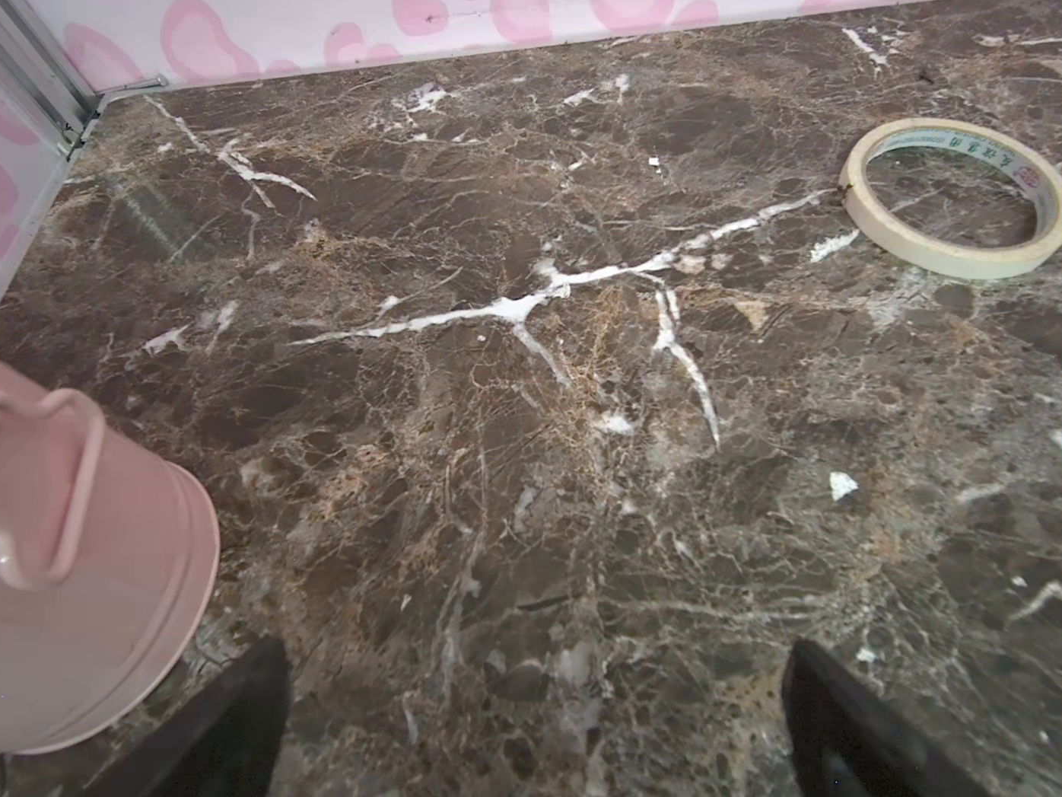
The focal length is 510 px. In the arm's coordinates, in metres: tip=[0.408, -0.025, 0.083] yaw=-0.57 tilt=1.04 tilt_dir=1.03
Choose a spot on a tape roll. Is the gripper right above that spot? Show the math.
Tape roll: pixel (958, 196)
Going straight down, the gripper lands at: (545, 689)
Offset right in the picture: about 0.201 m
Offset up in the picture: about 0.192 m
Picture right, in the arm's axes = (cos(yaw), sin(yaw)) = (cos(-0.57), sin(-0.57)) = (0.842, -0.540)
Picture up, in the arm's axes = (-sin(yaw), cos(yaw)) = (0.540, 0.842)
Move = offset right * picture right + offset up * picture up = 0.201 * (0.842, -0.540) + 0.192 * (0.540, 0.842) = (0.273, 0.053) m
Goal = tip + move = (0.408, -0.025) + (0.273, 0.053) = (0.681, 0.028) m
Length of the move = sqrt(0.273^2 + 0.053^2) = 0.278 m
Lined up (within 0.02 m)? 0.278 >= 0.02, so no
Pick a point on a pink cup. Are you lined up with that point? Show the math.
Pink cup: pixel (1, 554)
Going straight down, the gripper lands at: (545, 689)
Offset right in the picture: about -0.114 m
Offset up in the picture: about 0.021 m
Picture right, in the arm's axes = (cos(yaw), sin(yaw)) = (cos(-0.57), sin(-0.57)) = (0.842, -0.540)
Picture up, in the arm's axes = (-sin(yaw), cos(yaw)) = (0.540, 0.842)
Move = offset right * picture right + offset up * picture up = -0.114 * (0.842, -0.540) + 0.021 * (0.540, 0.842) = (-0.085, 0.079) m
Goal = tip + move = (0.408, -0.025) + (-0.085, 0.079) = (0.323, 0.054) m
Length of the move = sqrt((-0.085)^2 + 0.079^2) = 0.116 m
Lined up (within 0.02 m)? 0.116 >= 0.02, so no
